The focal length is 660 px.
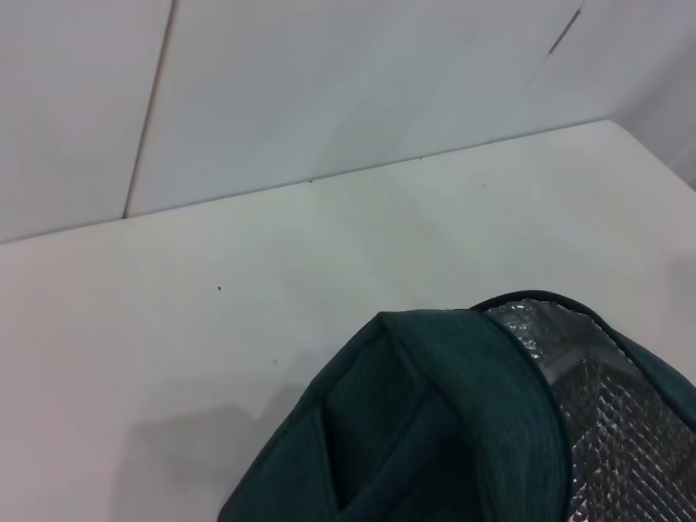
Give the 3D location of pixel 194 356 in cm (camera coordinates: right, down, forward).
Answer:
(-8.2, 5.1, 37.0)

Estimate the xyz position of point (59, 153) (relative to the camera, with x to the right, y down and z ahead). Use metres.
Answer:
(-0.145, -0.057, 0.344)

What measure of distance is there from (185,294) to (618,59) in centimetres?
52.8

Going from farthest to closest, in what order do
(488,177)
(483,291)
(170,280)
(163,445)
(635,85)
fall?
(635,85), (488,177), (483,291), (170,280), (163,445)

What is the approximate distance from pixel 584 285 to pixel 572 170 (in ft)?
0.58

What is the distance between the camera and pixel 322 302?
43.5cm

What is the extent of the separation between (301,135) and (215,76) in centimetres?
10.1

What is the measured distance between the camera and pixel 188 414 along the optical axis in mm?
346

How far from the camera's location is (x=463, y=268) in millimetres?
519

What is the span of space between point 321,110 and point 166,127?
11.6cm

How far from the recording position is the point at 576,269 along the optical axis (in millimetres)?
580

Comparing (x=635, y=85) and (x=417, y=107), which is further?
(x=635, y=85)

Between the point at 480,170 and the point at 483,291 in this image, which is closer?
the point at 483,291

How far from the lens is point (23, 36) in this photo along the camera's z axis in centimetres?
28.2

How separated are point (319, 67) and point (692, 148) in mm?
1059

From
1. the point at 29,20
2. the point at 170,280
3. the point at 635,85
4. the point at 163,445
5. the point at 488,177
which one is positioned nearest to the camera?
the point at 29,20

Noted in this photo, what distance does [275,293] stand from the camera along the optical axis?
424 millimetres

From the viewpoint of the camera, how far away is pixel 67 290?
365 mm

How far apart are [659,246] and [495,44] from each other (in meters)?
0.29

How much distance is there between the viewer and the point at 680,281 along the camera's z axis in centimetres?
63.5

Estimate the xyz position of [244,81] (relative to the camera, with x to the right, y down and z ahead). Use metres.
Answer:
(-0.056, -0.105, 0.382)

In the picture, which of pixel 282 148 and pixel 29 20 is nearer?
pixel 29 20

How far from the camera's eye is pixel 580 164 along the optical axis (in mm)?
713
